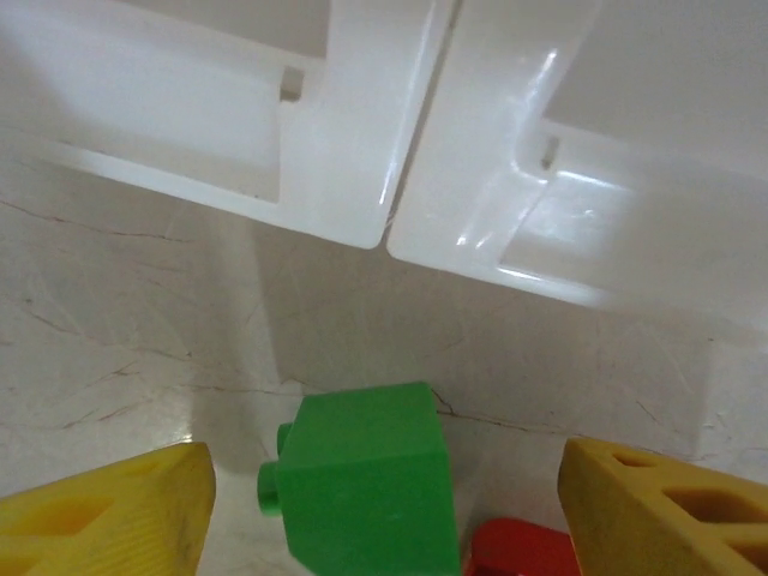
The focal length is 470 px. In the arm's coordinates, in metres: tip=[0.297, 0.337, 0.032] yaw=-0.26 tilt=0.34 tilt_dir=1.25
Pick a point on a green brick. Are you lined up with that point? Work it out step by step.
Green brick: pixel (366, 481)
Spot straight below the gripper: (385, 467)
Gap right in the image ~ -0.003 m
Gap up in the image ~ 0.005 m (measured parallel to the ground, though from here the point appears below the landing spot)
Image right, in the arm's axes = (cos(yaw), sin(yaw)) = (cos(-0.26), sin(-0.26)) = (0.966, -0.257)
Image up, in the arm's axes = (-sin(yaw), cos(yaw)) = (0.257, 0.966)
Move = gap right * image right + gap up * image up = -0.003 * (0.966, -0.257) + 0.005 * (0.257, 0.966) = (-0.002, 0.006) m
Goal = tip + move = (0.297, 0.337) + (-0.002, 0.006) = (0.295, 0.343) m
Distance to move = sqrt((-0.002)**2 + 0.006**2) = 0.006 m
Lined up (within 0.02 m)? 0.006 < 0.02, so yes
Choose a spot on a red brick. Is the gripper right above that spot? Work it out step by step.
Red brick: pixel (522, 556)
Spot straight below the gripper: (385, 467)
Gap right in the image ~ 0.029 m
Gap up in the image ~ -0.023 m
Image right, in the arm's axes = (cos(yaw), sin(yaw)) = (cos(-0.26), sin(-0.26)) = (0.966, -0.257)
Image up, in the arm's axes = (-sin(yaw), cos(yaw)) = (0.257, 0.966)
Move = gap right * image right + gap up * image up = 0.029 * (0.966, -0.257) + (-0.023) * (0.257, 0.966) = (0.022, -0.030) m
Goal = tip + move = (0.297, 0.337) + (0.022, -0.030) = (0.319, 0.307) m
Distance to move = sqrt(0.022**2 + (-0.030)**2) = 0.037 m
Lined up (within 0.02 m)? 0.037 >= 0.02, so no
